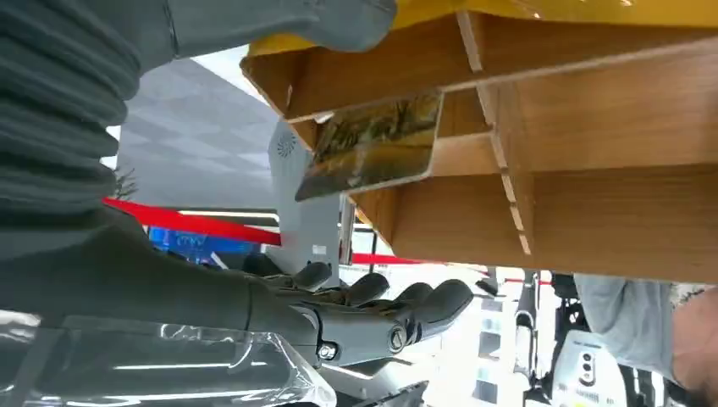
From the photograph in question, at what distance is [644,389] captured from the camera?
149.8cm

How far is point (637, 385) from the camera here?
1.502 m

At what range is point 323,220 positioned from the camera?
4.072 ft

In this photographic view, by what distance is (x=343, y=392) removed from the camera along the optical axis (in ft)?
17.079

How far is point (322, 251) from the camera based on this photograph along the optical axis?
4.024 feet
